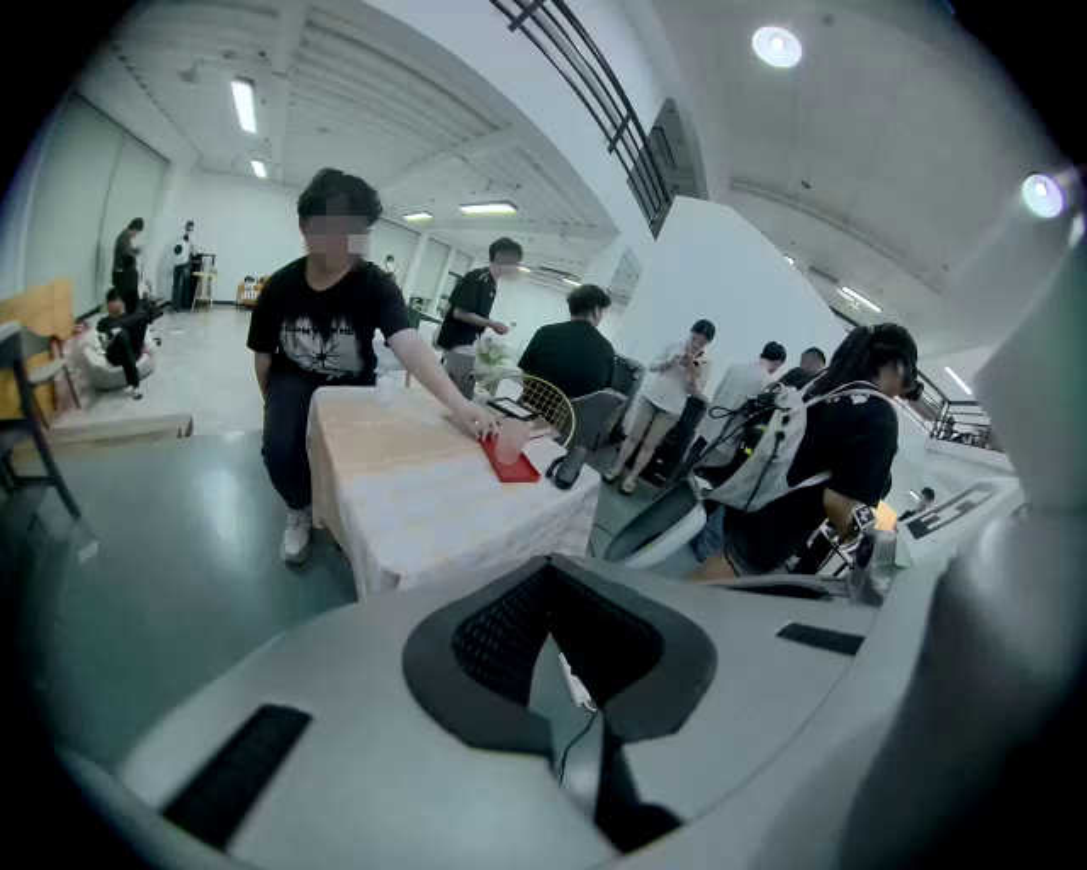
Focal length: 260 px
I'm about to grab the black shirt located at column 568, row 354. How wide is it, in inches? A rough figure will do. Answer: Approximately 18 inches.
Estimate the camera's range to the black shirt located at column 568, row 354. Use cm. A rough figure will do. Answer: Approximately 129 centimeters.
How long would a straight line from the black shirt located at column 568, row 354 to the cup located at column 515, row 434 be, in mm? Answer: Approximately 824 millimeters.
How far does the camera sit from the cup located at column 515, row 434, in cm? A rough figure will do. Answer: Approximately 61 centimeters.
